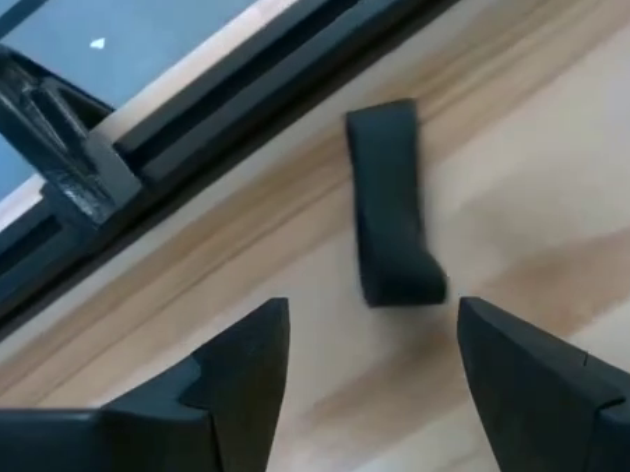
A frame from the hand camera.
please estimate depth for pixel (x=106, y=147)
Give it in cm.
13.2

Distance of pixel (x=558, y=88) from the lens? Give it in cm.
12.3

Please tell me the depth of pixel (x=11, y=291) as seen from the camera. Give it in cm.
14.1

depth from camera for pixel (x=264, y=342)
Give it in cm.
8.0

